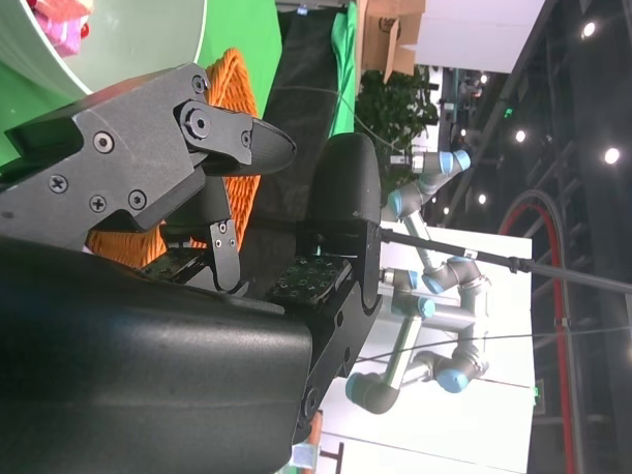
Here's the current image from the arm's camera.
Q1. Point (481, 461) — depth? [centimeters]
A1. 188.0 centimeters

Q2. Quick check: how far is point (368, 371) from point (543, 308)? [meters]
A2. 3.513 meters

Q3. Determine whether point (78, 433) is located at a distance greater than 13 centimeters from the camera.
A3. nope

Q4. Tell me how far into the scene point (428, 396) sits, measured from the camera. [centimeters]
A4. 198.0 centimeters

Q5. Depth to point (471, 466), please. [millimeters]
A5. 1875 millimeters

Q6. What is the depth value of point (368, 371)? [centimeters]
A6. 200.6 centimeters

